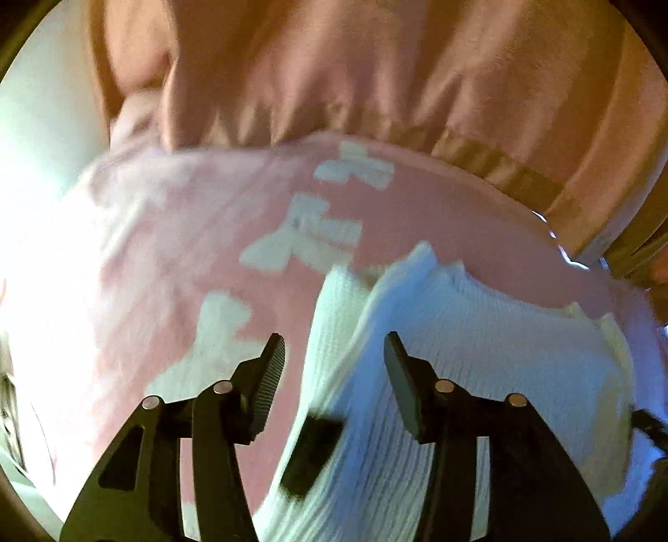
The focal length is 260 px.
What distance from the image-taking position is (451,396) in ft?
0.23

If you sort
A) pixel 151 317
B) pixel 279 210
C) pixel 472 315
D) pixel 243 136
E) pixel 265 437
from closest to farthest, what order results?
pixel 265 437 → pixel 151 317 → pixel 472 315 → pixel 279 210 → pixel 243 136

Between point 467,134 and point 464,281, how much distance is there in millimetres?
225

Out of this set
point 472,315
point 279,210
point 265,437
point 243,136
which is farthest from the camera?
point 243,136

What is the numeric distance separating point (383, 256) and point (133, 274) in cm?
25.7

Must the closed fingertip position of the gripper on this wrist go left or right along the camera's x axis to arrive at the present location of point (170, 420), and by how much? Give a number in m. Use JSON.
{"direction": "left", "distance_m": 0.055}

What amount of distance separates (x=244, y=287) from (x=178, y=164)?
231mm

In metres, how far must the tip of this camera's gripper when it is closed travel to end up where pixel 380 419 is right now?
0.07

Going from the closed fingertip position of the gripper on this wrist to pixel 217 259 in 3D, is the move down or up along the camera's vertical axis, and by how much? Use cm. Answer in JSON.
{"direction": "up", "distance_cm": 5.0}

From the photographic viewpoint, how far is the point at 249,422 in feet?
0.23

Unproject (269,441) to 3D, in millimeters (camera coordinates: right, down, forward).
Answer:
(-43, 114, 145)

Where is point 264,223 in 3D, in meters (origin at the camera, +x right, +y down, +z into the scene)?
(-0.070, -0.055, 0.258)

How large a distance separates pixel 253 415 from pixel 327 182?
0.29 meters

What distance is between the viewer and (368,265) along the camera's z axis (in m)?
0.24

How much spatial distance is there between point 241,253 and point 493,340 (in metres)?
0.25

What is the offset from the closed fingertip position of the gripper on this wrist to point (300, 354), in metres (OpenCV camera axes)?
(-0.024, 0.025, 0.056)

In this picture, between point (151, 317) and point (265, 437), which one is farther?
point (151, 317)

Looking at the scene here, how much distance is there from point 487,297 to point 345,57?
31.6 centimetres

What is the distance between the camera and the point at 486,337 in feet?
0.67

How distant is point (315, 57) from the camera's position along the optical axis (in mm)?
223

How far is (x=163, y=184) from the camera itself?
0.27 metres

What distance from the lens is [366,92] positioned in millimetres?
265

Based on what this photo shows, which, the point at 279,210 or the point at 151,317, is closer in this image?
the point at 151,317

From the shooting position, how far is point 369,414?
0.15 meters

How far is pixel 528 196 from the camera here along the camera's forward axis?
330 mm

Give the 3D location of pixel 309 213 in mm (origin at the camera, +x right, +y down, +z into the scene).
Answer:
(-24, -68, 274)
